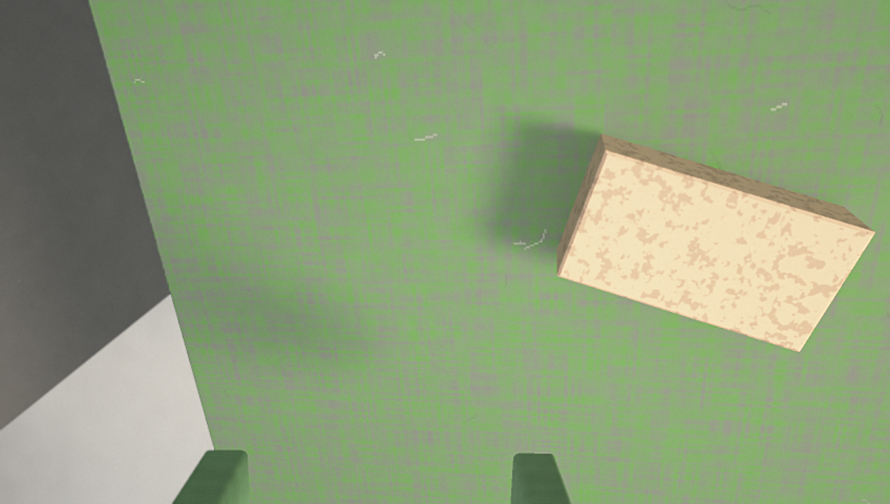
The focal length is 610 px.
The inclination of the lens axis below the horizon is 64°.
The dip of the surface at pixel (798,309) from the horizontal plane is 0°.
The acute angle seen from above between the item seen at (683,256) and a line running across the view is 15°.
